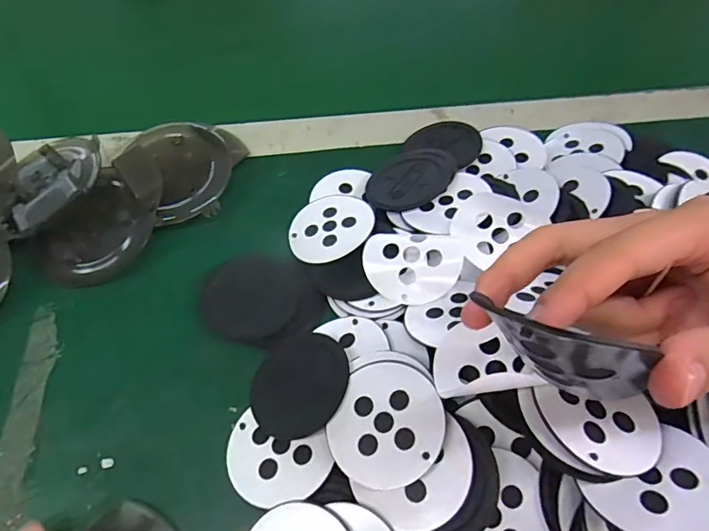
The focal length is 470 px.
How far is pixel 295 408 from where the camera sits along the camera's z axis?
26.5 cm

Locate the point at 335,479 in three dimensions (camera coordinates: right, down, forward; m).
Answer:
(-0.010, 0.110, 0.242)

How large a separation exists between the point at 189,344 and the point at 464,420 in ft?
0.57

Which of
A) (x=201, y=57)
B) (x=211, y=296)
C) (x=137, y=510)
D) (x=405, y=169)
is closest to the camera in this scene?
(x=137, y=510)

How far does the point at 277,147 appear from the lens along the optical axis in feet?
1.27

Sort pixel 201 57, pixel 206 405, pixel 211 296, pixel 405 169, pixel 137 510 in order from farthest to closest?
pixel 201 57 → pixel 405 169 → pixel 211 296 → pixel 206 405 → pixel 137 510

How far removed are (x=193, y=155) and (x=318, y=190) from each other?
0.10 meters

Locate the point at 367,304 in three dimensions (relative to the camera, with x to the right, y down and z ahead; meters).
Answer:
(0.008, 0.025, 0.298)

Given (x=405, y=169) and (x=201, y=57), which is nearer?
(x=405, y=169)

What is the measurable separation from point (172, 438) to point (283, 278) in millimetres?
118

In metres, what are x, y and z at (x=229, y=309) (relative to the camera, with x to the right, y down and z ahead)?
(-0.082, 0.029, 0.310)

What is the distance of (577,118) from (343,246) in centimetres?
25.2

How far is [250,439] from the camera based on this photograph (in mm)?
264

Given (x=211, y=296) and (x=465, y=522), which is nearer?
(x=465, y=522)

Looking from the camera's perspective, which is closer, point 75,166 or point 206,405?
point 206,405

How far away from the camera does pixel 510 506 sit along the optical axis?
0.761ft

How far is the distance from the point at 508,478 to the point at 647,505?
59mm

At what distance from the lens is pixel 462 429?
234 millimetres

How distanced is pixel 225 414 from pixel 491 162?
0.848 feet

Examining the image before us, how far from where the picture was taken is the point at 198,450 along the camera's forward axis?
0.869ft

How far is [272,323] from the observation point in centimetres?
30.5

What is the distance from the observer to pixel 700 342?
0.434 feet

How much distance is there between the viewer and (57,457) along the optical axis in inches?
10.31
